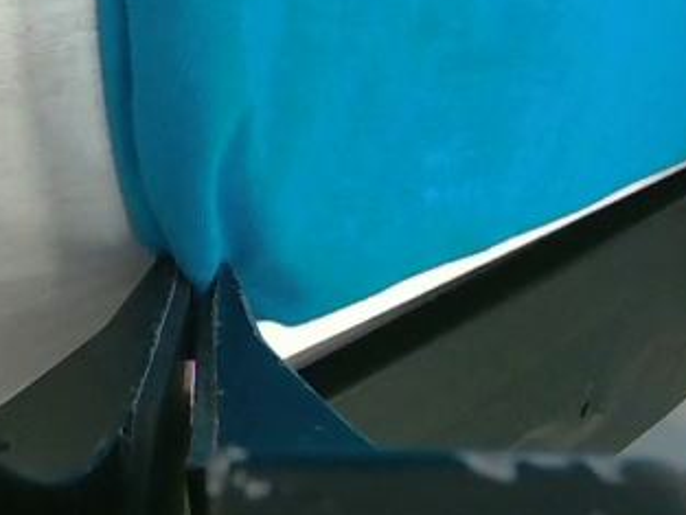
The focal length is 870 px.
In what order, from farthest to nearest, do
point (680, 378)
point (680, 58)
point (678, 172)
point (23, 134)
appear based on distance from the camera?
point (680, 378) > point (678, 172) > point (680, 58) > point (23, 134)

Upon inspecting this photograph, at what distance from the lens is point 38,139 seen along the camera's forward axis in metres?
0.115

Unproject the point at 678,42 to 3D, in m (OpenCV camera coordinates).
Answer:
(0.084, -0.054, 0.223)

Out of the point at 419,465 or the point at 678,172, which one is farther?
the point at 678,172

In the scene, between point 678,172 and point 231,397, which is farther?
point 678,172

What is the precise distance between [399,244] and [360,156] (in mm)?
28

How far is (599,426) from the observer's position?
0.359 meters

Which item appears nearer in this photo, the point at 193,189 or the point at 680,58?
the point at 193,189

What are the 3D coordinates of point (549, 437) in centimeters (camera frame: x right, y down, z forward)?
(7.2, 6.3, 32.4)

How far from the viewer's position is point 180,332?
4.25 inches

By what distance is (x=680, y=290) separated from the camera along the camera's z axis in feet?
1.154

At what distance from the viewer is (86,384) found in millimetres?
88

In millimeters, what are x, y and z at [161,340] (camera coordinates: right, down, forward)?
(-22, 10, 102)

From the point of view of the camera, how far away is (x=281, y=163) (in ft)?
0.462

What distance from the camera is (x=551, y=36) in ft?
0.593

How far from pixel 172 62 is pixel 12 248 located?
0.119 ft

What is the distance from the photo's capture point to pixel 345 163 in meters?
0.153

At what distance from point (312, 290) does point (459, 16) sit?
0.188 feet

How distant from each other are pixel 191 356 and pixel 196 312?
0.51 inches

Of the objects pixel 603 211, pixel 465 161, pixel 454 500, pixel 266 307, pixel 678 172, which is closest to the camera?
pixel 454 500

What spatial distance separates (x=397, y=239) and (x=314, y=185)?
0.107ft

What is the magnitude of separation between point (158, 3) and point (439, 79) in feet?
0.212

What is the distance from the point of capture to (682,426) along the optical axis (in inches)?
17.90
